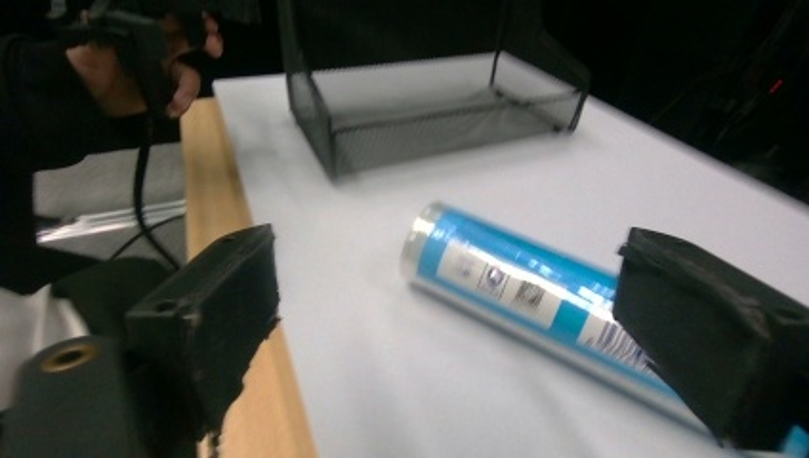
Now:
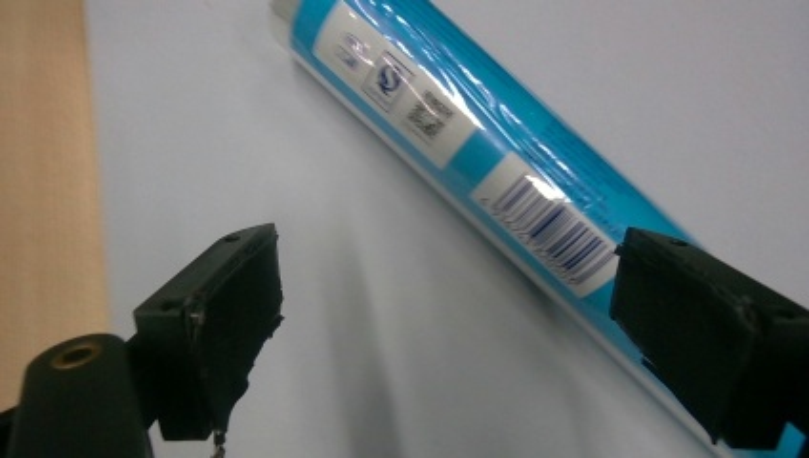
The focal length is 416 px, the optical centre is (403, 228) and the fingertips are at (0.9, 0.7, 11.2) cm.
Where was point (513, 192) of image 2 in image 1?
[608, 330]
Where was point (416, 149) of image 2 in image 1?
[525, 319]
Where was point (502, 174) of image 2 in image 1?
[594, 322]
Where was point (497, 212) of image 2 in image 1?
[601, 349]
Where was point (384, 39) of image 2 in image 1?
[487, 255]
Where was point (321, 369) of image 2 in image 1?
out of view
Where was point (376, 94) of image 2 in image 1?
[488, 289]
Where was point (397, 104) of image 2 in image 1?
[505, 290]
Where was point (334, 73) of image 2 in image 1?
[453, 283]
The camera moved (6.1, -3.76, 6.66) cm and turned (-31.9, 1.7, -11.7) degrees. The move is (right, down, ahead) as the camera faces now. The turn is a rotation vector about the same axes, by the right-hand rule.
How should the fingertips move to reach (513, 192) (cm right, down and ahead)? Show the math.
Match in image 1: (608, 330)
Lens distortion: small
Without the rotation = (608, 330) rotated by (31.9, -1.7, 11.7) degrees = (591, 133)
Parallax in x = 591 - 513 = 78 px
Pixels from centre = 591 - 403 = 188 px
Depth = (focal length · move right - pixels from centre · move ahead) / parallax = (416 · 6.1 - 188 · 6.66) / 78 = (2537.6 - 1252.08) / 78 = 1285.52 / 78 = 16.5 cm
Right of the camera = (x - centre x) · depth / focal length = (513 - 403) · 16.5 / 416 = 4.4 cm
Down from the camera = (y - centre y) · depth / focal length = (192 - 228) · 16.5 / 416 = -1.4 cm
From the fingertips = (right, down, depth) - fingertips = (4.4, -1.4, 16.5) - (0.9, 0.7, 11.2) = (3.5, -2.1, 5.3) cm
Is that point where the fingertips would close? no
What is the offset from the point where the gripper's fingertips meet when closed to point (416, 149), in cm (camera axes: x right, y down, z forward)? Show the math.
Match in image 1: (525, 319)
Lens distortion: small
Without the rotation = (525, 319) rotated by (31.9, -1.7, 11.7) degrees = (517, 105)
Parallax in x = 517 - 416 = 101 px
Pixels from centre = 517 - 403 = 114 px
Depth = (focal length · move right - pixels from centre · move ahead) / parallax = (416 · 6.1 - 114 · 6.66) / 101 = (2537.6 - 759.24) / 101 = 1778.36 / 101 = 17.6 cm
Right of the camera = (x - centre x) · depth / focal length = (416 - 403) · 17.6 / 416 = 0.6 cm
Down from the camera = (y - centre y) · depth / focal length = (149 - 228) · 17.6 / 416 = -3.3 cm
From the fingertips = (right, down, depth) - fingertips = (0.6, -3.3, 17.6) - (0.9, 0.7, 11.2) = (-0.3, -4.0, 6.4) cm
Is that point where the fingertips would close? no
